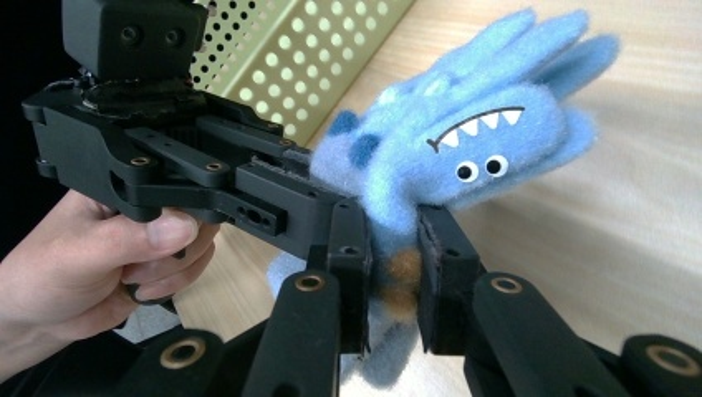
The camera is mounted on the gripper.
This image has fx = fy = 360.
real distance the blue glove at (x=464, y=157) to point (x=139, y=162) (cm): 10.2
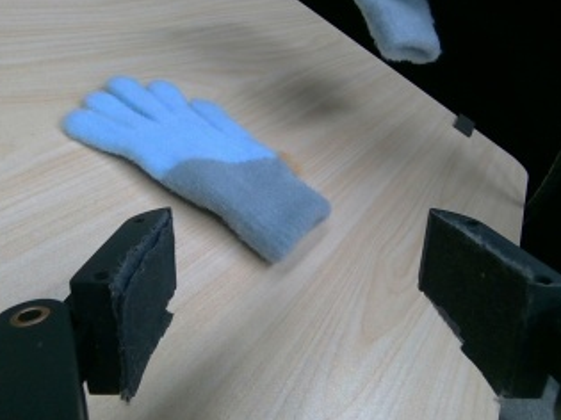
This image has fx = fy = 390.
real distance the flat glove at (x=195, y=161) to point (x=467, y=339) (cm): 13.7
